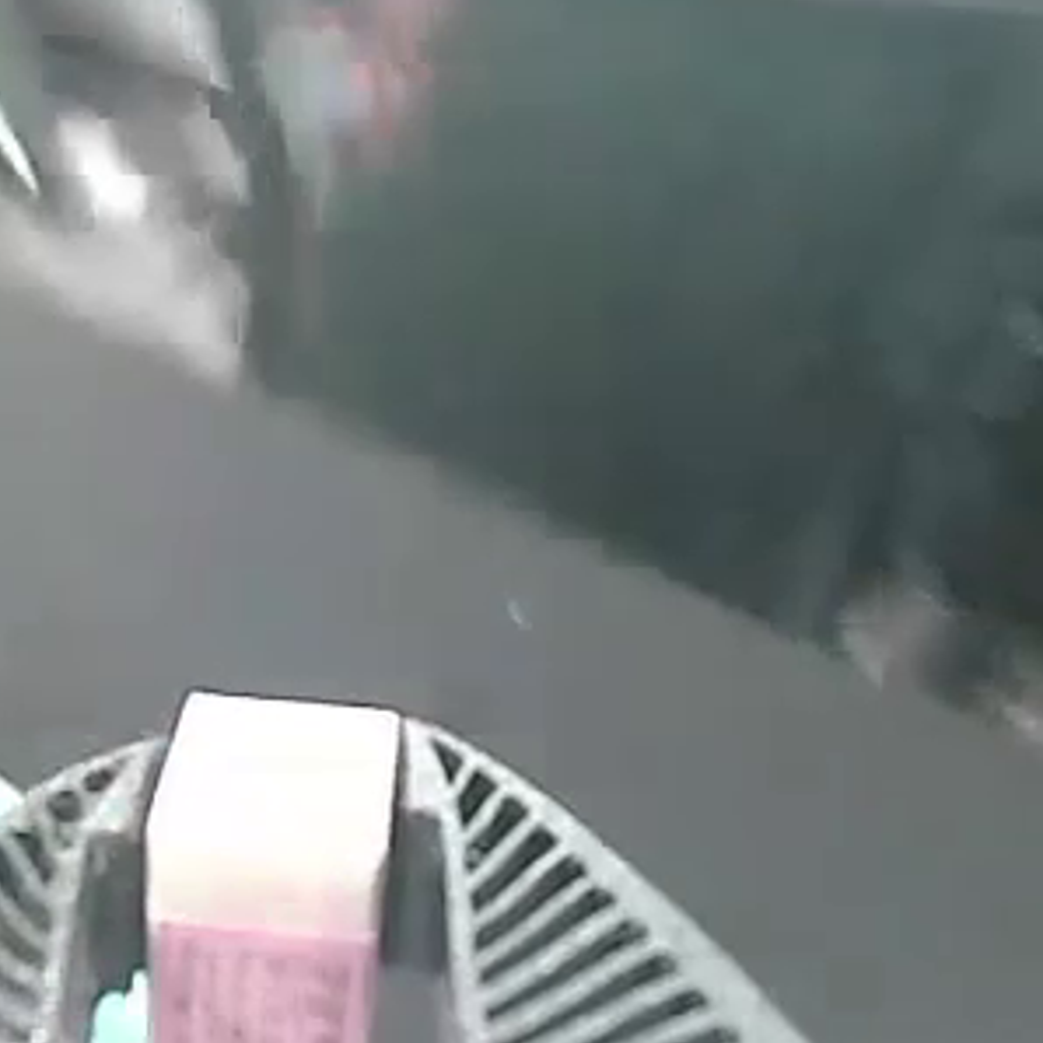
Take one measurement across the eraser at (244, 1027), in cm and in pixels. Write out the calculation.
Actual size ≈ 1.7 cm
Edges: (149, 1017), (368, 1041)
Size in the image = √((368 − 149)² + (1041 − 1017)²) = 220 px
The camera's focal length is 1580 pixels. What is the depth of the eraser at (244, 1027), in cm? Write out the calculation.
Depth = focal length × actual size / size in the image = 1580 × 1.7 / 220 = 12.2 cm
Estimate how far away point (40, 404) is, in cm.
63.2
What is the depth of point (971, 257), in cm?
74.7
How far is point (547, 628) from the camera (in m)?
0.541
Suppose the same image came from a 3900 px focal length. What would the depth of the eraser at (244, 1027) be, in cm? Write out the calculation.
Depth = focal length × actual size / size in the image = 3900 × 1.7 / 220 = 30.1 cm
